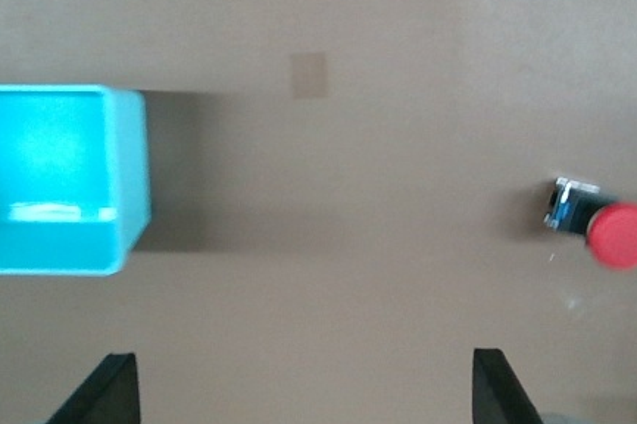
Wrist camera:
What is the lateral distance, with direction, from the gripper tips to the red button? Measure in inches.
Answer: 6.8 in to the right.
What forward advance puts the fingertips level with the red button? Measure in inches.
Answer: Approx. 6.6 in.
